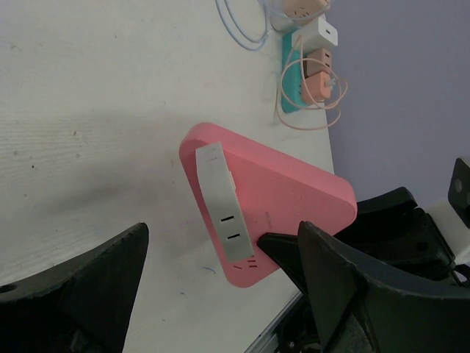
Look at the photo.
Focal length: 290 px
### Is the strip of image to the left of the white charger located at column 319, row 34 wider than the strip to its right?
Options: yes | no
yes

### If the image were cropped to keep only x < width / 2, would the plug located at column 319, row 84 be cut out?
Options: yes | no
yes

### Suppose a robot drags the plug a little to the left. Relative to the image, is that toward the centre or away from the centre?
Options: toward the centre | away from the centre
toward the centre

